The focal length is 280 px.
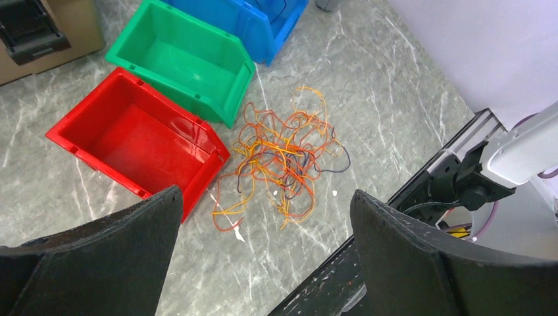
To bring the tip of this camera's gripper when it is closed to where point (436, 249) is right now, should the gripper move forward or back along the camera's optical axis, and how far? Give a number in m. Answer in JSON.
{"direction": "back", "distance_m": 0.077}

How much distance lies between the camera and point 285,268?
0.430 m

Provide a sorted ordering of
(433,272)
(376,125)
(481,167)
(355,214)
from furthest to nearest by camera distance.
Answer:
(376,125) → (481,167) → (355,214) → (433,272)

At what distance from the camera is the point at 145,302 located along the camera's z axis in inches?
4.23

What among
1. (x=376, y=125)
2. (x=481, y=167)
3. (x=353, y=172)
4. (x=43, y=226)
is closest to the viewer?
(x=43, y=226)

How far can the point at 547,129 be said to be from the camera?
321mm

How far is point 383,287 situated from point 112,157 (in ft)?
1.322

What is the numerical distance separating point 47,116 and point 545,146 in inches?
25.21

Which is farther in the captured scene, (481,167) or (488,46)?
(488,46)

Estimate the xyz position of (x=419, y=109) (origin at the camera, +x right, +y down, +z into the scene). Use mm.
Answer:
(303, -108, 606)

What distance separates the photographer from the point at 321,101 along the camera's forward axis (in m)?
0.534

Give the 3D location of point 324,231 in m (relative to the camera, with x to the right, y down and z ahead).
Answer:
(0.076, 0.117, 0.466)

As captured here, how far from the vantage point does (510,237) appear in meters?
0.582

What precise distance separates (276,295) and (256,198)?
0.477ft

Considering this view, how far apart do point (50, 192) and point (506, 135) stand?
0.616 meters

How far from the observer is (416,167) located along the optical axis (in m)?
0.560

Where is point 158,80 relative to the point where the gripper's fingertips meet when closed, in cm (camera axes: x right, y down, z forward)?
(-15.0, -12.0, 21.9)

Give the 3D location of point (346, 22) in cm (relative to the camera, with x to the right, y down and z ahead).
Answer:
(14.8, -29.7, 61.3)

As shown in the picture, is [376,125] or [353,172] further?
[376,125]

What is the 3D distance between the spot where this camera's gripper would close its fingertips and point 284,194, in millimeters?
314

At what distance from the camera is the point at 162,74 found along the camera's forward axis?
1.484 feet

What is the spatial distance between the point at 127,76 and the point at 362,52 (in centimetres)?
46.0

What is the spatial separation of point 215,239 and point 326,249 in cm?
17.8

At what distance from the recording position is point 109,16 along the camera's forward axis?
0.455 m

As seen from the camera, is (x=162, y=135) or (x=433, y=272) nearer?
(x=433, y=272)

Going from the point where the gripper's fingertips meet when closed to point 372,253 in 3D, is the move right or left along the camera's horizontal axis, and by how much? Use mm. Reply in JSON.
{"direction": "right", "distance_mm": 44}

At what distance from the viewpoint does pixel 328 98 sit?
54.1cm
